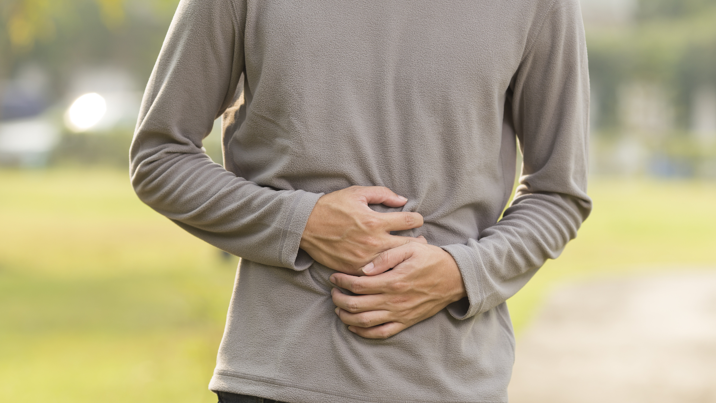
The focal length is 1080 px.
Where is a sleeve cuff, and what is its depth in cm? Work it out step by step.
Pixel: (297, 231)
Edges: (291, 268), (304, 191)
Apparent span = √((304 − 291)² + (268 − 191)²) = 78 px
Physical span ≈ 9.7 cm
Distance = focal length × physical span / apparent span = 1080 × 9.7 / 78 = 134.3 cm
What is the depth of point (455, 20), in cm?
137.1
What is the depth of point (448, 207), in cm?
138.1
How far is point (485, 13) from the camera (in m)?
1.378
